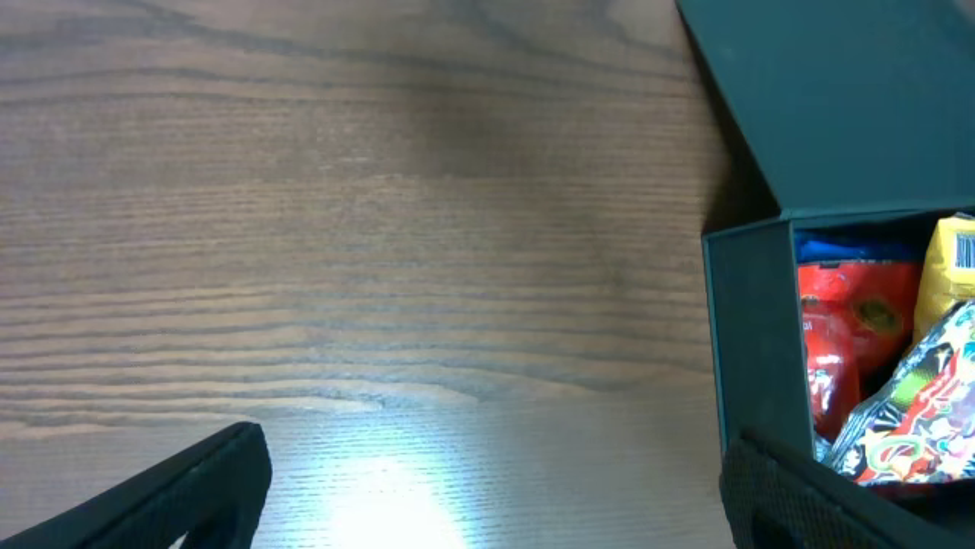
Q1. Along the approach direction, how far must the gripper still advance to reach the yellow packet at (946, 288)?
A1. Roughly 17.0 cm.

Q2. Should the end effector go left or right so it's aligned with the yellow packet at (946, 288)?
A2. Right.

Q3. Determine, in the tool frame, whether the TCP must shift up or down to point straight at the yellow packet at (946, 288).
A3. Down.

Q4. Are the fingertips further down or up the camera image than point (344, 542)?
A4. Up.

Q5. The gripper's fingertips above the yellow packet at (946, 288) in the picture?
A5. No.

